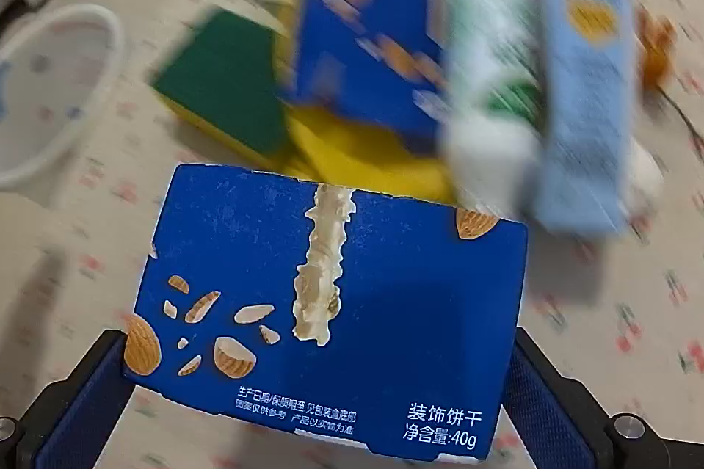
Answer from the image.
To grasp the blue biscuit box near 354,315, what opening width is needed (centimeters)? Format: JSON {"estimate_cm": 5.5}
